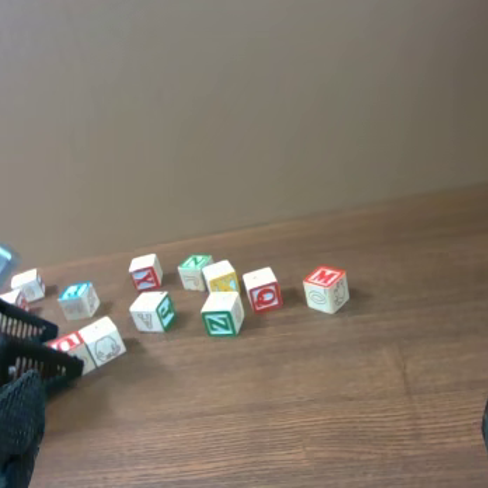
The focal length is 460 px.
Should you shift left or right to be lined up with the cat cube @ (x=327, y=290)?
Right

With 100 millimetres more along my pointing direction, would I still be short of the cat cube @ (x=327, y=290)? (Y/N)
Y

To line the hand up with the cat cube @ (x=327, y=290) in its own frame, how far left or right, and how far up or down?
56 millimetres to the right, 150 millimetres down

